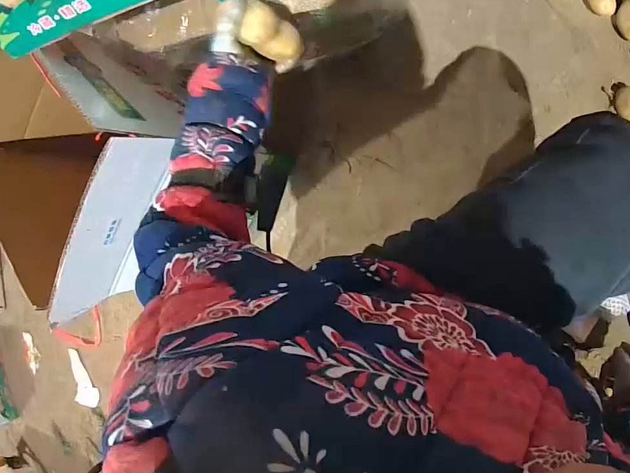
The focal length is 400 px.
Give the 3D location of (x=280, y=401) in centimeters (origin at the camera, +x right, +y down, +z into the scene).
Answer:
(-1.3, 6.0, 13.8)

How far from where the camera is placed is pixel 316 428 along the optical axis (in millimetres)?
133

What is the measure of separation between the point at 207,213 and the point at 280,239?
0.499m

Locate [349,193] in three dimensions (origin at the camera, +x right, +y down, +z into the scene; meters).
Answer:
(0.068, -0.084, 0.774)

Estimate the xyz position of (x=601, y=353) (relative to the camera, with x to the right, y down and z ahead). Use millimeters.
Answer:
(560, 242, 616)

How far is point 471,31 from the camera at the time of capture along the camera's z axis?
2.158 feet

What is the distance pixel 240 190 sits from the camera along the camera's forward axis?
396mm

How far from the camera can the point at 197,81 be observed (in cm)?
38.8

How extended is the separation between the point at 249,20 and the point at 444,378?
37.2 cm

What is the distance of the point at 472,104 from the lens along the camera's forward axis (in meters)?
0.677

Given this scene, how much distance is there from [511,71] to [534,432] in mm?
682

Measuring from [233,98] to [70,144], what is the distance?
354 millimetres

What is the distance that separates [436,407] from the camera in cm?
16.2

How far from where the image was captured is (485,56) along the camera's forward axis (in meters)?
0.660

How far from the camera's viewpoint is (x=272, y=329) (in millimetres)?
185

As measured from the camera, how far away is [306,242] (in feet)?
2.725
